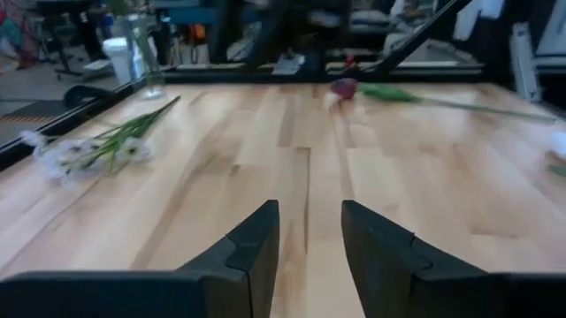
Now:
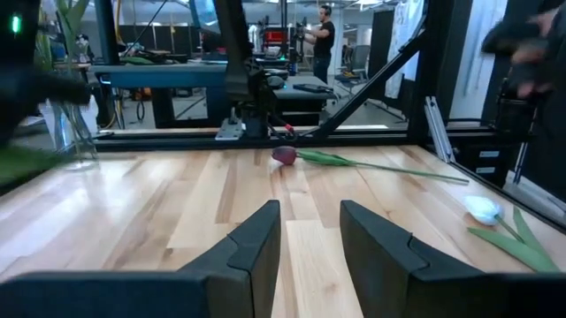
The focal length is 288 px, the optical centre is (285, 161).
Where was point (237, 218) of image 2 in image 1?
[297, 144]
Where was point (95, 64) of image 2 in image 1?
[154, 1]
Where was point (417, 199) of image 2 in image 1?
[490, 135]
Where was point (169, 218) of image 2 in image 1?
[233, 141]
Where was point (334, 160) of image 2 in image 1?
[397, 95]
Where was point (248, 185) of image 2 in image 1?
[306, 116]
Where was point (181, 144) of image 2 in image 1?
[240, 78]
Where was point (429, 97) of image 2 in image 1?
[517, 24]
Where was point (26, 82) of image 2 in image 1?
moved
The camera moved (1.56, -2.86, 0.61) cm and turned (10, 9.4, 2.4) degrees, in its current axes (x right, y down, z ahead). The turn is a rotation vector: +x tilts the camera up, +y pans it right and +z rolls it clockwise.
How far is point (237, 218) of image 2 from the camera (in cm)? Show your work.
Match in image 1: (297, 144)
Lens distortion: small
With the camera's turn undone = (297, 144) rotated by (-10, -9.4, -2.4) degrees = (250, 195)
Shift in y = 195 − 218 = -23 px
Pixels from centre = 195 − 161 = 34 px
Depth = (focal length × move down − pixels from centre × move ahead) / shift = (288 × (-2.86) − 34 × 0.61) / (-23) = (-823.68 − 20.74) / (-23) = -844.42 / (-23) = 36.7 cm
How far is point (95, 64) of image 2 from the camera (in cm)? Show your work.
Match in image 1: (154, 1)
Lens distortion: small
With the camera's turn undone = (154, 1) rotated by (-10, -9.4, -2.4) degrees = (99, 57)
Shift in y = 57 − 64 = -7 px, too small to triangulate
Depth by eye ≈ 87.1 cm
